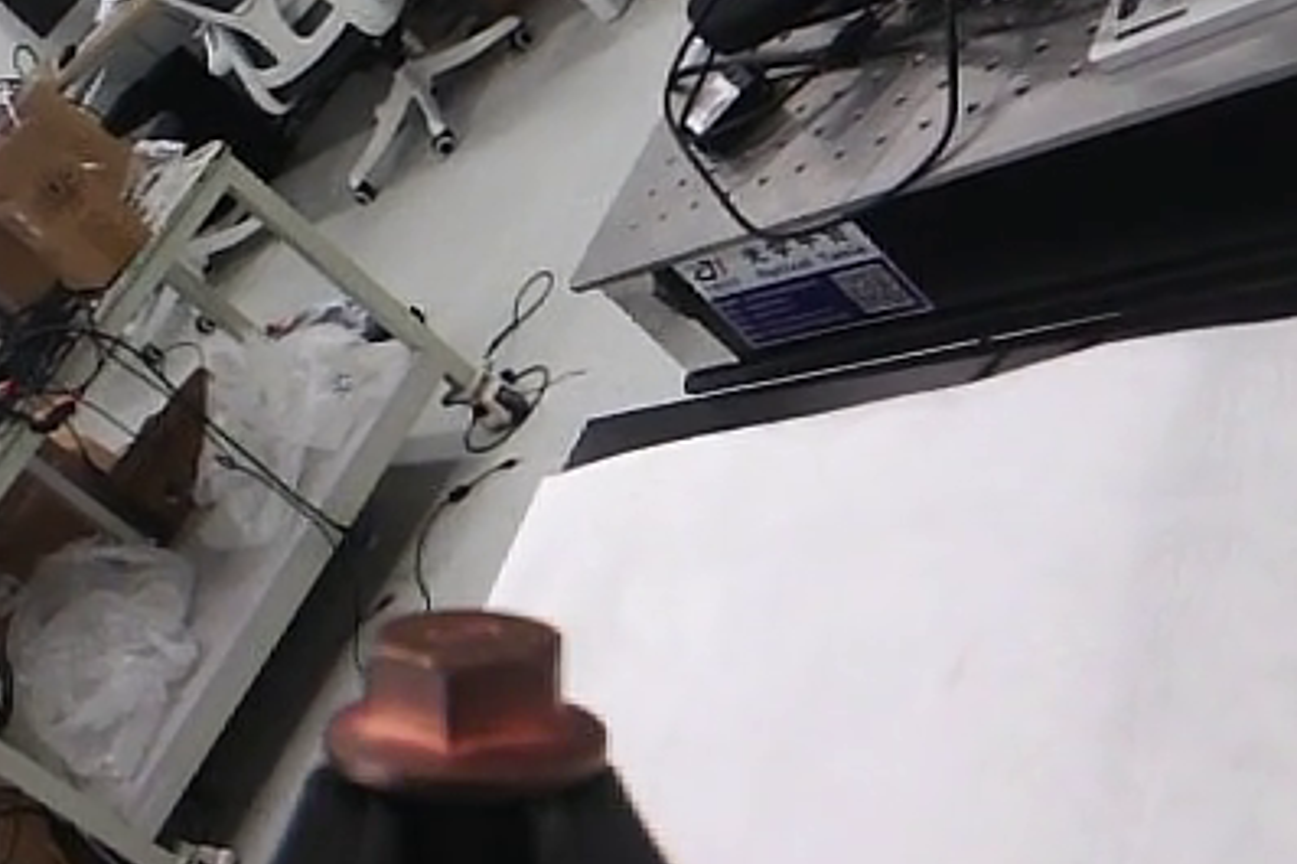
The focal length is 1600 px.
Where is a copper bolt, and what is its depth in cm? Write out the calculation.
Location: (464, 715)
Edge pixels: (466, 614), (466, 793)
Span in the image = 793 - 614 = 179 px
Actual span ≈ 1.3 cm
Distance = focal length · actual span / span in the image = 1600 · 1.3 / 179 = 11.6 cm
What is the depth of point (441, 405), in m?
2.968
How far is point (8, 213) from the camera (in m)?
2.427
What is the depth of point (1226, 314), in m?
0.575
